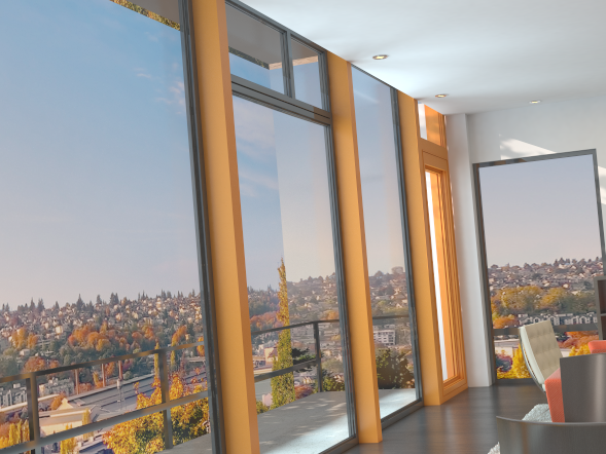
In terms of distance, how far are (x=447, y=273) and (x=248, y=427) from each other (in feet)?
17.5

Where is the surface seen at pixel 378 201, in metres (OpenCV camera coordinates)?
(0.71, -0.24, 8.57)

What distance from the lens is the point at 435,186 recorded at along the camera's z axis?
10233mm

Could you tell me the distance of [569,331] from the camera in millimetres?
10085

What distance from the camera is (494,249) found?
34.4 ft

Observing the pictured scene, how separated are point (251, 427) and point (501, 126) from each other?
20.1 feet

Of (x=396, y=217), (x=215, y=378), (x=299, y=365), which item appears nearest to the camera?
(x=215, y=378)

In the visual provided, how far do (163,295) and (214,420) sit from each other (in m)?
0.88

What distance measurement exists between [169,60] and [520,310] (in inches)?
247

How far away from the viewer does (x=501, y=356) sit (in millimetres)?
10410

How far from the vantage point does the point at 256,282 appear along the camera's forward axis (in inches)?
239

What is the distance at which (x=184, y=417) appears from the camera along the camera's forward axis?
508cm

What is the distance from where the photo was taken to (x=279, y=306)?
635cm

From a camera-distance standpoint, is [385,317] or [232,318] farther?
[385,317]

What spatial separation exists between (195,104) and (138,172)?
2.51 feet

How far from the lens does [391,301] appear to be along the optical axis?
8649mm

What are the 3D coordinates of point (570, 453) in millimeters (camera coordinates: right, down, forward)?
(610, 517, 2040)

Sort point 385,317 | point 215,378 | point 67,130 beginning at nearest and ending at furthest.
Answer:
point 67,130
point 215,378
point 385,317

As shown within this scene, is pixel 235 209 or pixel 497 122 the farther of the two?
pixel 497 122

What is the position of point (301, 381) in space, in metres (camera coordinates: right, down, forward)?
(-0.01, 1.12, 6.57)

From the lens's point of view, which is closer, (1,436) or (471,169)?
(1,436)

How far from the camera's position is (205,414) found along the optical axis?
5.29m

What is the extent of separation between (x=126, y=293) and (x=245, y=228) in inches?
56.7
